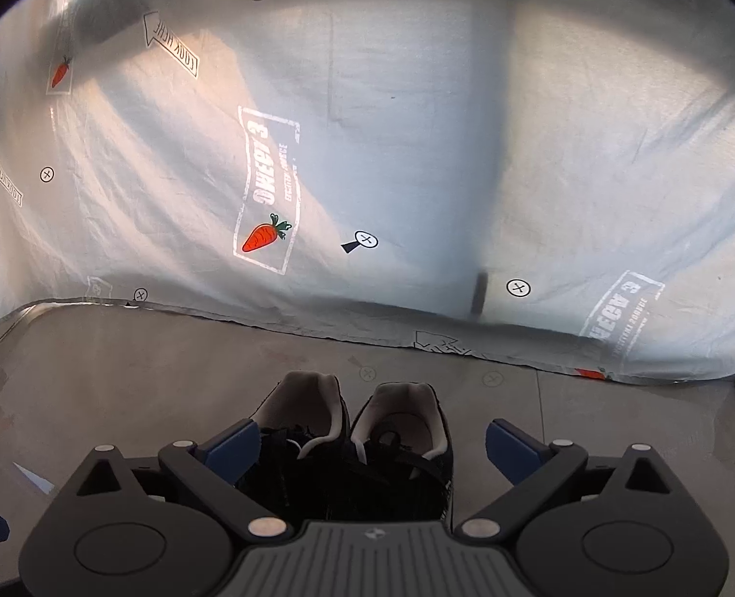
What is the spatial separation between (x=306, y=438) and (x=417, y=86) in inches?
12.41

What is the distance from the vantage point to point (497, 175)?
1.103ft

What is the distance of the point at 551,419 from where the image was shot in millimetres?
337

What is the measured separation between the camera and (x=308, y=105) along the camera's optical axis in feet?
1.084

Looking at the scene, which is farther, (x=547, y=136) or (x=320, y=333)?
(x=320, y=333)

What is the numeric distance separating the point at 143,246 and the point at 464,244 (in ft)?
1.551

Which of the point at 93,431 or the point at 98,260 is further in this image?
the point at 98,260

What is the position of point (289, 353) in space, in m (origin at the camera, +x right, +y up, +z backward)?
(-0.095, -0.066, -0.431)

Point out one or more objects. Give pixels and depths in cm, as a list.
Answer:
- grey floor [133, 373]: 39.7 cm
- printed white sheet [423, 155]: 34.3 cm

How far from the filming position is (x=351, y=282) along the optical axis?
1.540 feet

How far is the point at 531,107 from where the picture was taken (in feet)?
0.939

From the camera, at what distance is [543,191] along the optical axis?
0.332 metres

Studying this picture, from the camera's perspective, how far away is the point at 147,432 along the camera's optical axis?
322 mm

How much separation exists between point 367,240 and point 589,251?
26.0 centimetres

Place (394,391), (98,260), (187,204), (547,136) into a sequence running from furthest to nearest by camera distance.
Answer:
(98,260) → (187,204) → (547,136) → (394,391)

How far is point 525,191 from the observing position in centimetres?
33.7

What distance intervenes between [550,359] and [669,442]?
195mm

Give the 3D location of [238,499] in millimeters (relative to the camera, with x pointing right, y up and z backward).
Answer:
(-27, -40, -62)
